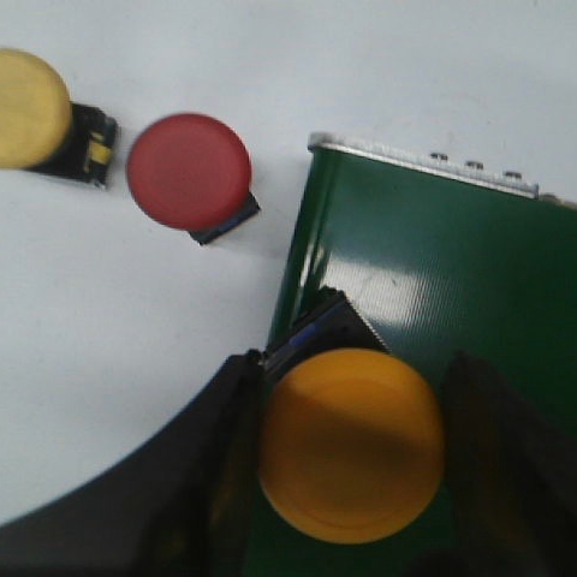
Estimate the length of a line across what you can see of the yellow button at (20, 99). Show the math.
Physical size ≈ 3.6 cm
Edge pixels: (20, 51), (20, 167)
Size in the image = 167 - 51 = 116 px
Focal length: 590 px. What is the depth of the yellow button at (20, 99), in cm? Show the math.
Distance from the camera = focal length · physical size / size in the image = 590 · 3.6 / 116 = 18.3 cm
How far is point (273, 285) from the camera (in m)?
0.268
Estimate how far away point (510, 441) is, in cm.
9.0
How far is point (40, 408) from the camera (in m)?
0.253
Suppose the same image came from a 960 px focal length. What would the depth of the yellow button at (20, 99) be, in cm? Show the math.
Distance from the camera = focal length · physical size / size in the image = 960 · 3.6 / 116 = 29.8 cm
